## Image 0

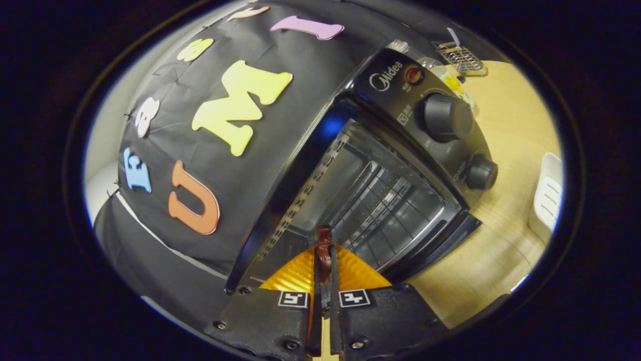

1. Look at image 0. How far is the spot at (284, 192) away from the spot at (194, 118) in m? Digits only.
0.619
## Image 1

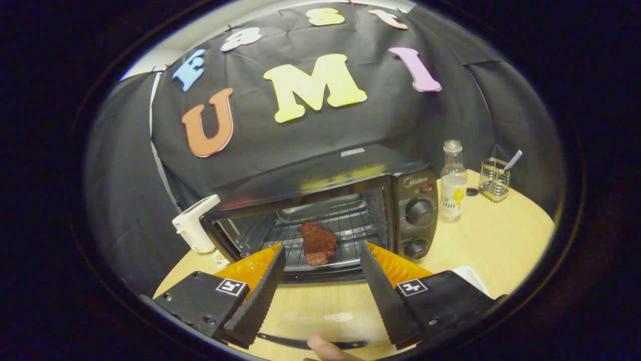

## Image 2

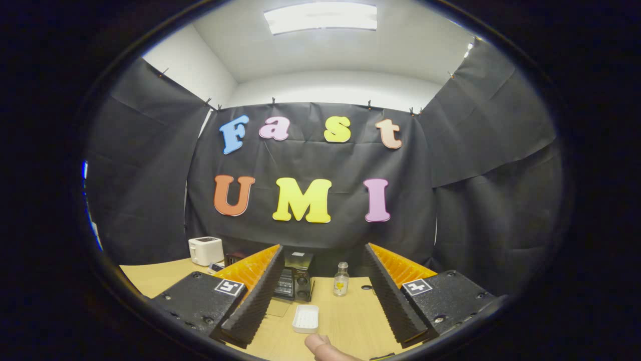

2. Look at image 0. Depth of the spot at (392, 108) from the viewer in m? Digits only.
0.075
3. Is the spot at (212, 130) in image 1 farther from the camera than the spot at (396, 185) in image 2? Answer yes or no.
No.
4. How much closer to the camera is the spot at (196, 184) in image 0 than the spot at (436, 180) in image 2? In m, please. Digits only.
0.427
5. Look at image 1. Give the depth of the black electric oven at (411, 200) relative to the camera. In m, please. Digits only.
0.172
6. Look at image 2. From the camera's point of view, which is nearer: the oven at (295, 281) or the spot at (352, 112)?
oven at (295, 281)
